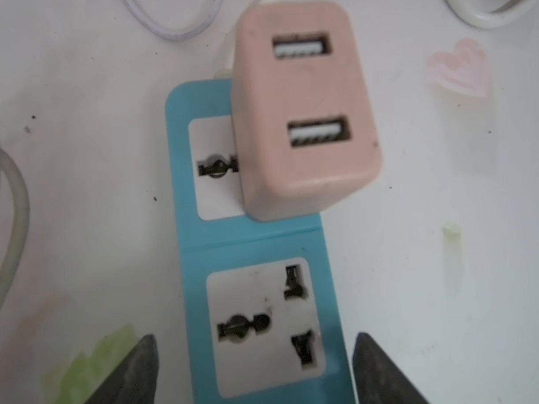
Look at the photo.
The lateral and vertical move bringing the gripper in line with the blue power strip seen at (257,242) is 1 mm to the left and 28 mm up.
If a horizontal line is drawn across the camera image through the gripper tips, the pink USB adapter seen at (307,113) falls above it.
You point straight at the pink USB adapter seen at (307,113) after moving 10 mm to the right and 73 mm up.
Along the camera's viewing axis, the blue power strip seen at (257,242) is 99 mm out.
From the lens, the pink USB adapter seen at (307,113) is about 63 mm away.
